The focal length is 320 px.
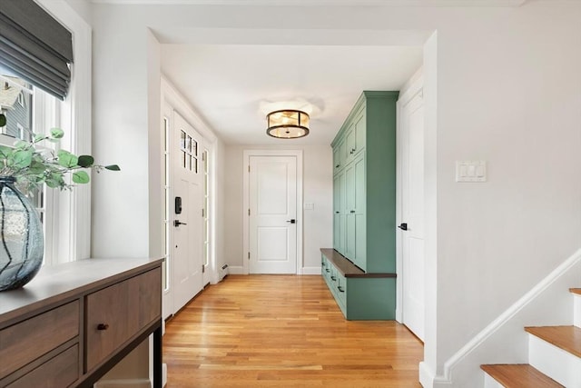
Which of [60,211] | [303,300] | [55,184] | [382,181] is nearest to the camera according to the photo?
[55,184]

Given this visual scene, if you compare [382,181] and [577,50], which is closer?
[577,50]

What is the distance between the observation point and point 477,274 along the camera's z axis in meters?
1.73

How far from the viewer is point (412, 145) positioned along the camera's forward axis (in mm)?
2646

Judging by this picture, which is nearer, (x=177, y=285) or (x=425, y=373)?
(x=425, y=373)

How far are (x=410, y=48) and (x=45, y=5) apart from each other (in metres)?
2.06

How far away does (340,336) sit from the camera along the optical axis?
8.45 ft

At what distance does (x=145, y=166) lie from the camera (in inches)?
66.7

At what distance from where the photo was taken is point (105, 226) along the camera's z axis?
169 cm

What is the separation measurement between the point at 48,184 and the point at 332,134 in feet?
12.6

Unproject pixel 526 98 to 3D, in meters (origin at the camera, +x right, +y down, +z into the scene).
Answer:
(1.30, -0.52, 1.74)

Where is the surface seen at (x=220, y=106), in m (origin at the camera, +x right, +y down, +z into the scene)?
(-0.74, -0.91, 3.32)

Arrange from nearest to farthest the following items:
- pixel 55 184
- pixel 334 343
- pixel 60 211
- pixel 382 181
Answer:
pixel 55 184 → pixel 60 211 → pixel 334 343 → pixel 382 181

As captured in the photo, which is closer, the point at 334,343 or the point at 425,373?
the point at 425,373

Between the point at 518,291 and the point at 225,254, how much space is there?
4.17 meters

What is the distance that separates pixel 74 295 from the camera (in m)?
0.96

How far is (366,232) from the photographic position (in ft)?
9.72

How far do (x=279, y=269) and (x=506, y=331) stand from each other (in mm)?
3773

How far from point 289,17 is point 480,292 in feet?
5.97

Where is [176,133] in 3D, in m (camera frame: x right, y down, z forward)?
(-1.12, -0.60, 3.11)

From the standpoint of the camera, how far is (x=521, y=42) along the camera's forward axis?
5.70 feet

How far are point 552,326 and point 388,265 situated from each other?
136 centimetres

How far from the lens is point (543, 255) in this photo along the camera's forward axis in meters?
1.73
